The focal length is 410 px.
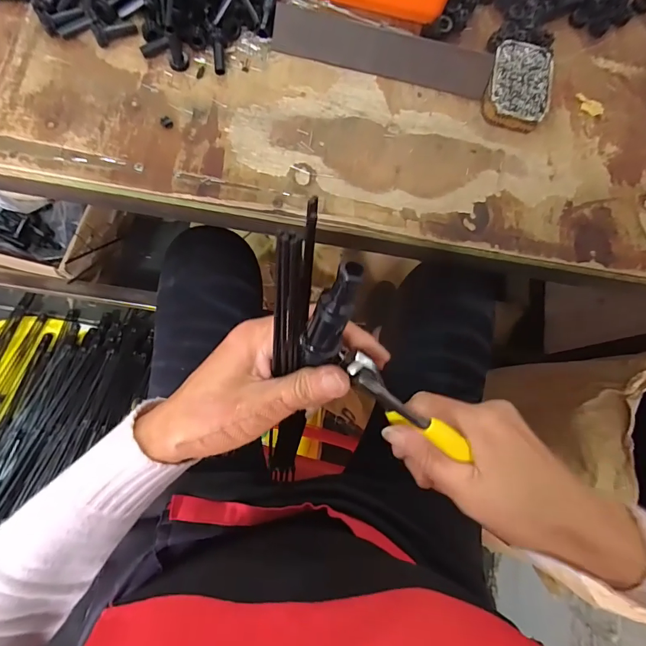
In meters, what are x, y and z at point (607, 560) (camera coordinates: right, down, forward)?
(0.157, 0.131, 0.224)

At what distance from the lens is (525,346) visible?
0.98 meters

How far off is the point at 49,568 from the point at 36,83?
39.6 cm

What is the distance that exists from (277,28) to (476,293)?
327 mm

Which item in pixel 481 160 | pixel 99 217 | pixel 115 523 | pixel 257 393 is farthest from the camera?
pixel 99 217

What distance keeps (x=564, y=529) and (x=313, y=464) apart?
443mm

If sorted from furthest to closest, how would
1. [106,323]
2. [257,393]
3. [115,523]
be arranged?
1. [106,323]
2. [115,523]
3. [257,393]

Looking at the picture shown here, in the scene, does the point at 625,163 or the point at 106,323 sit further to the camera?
the point at 106,323

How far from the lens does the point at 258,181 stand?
37.5 centimetres

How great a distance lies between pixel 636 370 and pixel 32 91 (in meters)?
0.79

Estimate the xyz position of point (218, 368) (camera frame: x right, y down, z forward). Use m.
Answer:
(-0.061, 0.026, 0.236)

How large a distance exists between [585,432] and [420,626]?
0.45m

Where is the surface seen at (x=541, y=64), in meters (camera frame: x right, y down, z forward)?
(0.218, -0.258, 0.406)

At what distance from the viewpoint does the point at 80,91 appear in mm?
371

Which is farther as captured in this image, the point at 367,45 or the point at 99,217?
the point at 99,217

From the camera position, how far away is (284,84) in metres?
0.40

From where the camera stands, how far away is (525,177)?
0.41 m

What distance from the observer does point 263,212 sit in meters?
0.38

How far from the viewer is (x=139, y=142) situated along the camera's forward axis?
36.8 cm

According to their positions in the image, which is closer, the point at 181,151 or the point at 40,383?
the point at 181,151

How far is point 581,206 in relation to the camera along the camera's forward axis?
1.324 ft

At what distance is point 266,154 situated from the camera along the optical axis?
0.38 meters

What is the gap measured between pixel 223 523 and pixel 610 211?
489 millimetres
